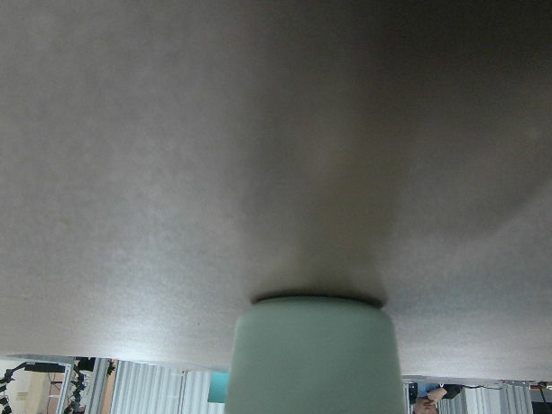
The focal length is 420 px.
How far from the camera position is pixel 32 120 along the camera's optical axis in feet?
0.169

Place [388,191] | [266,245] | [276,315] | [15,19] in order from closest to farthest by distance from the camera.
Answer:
[15,19] → [388,191] → [266,245] → [276,315]

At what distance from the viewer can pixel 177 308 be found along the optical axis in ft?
0.577

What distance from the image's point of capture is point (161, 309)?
18.1 centimetres

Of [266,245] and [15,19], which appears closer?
[15,19]

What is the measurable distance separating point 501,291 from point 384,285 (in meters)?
0.034

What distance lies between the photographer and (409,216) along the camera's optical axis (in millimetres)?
73

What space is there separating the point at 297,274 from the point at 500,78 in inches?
3.19

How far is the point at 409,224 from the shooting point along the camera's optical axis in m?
0.076

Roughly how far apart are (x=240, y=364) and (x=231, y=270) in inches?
1.08

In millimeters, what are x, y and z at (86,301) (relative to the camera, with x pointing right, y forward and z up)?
(-78, 173, -39)

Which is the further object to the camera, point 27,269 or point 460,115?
point 27,269

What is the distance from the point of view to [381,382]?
11.0 cm

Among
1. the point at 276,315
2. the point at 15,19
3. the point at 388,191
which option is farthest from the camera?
the point at 276,315

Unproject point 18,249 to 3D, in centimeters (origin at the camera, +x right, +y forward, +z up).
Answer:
(-6.4, 10.5, -1.1)

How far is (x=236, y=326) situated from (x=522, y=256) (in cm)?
8.9

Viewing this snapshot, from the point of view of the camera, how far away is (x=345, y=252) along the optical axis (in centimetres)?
9.3

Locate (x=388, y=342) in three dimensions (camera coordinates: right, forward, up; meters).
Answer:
(0.032, 0.121, -0.039)

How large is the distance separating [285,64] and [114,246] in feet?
0.242

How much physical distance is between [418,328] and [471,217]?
14.0cm

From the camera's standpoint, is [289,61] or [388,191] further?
[388,191]

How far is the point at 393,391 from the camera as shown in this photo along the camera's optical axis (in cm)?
11.1

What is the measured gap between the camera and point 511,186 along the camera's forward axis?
60mm
